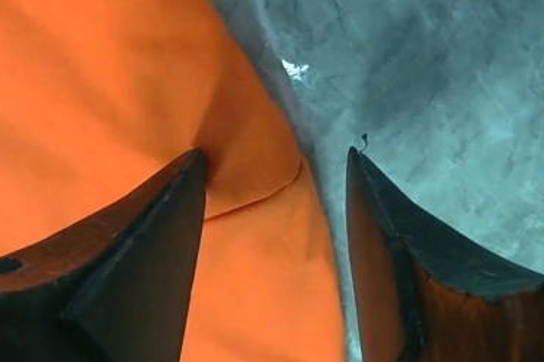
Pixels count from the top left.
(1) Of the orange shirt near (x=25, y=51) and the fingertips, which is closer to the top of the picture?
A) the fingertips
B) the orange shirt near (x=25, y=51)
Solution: B
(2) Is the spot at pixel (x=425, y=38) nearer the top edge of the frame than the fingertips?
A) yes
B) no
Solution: A
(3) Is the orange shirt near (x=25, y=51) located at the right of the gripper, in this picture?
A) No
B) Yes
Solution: A
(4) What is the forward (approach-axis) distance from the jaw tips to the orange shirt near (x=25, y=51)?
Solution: 0.8 inches
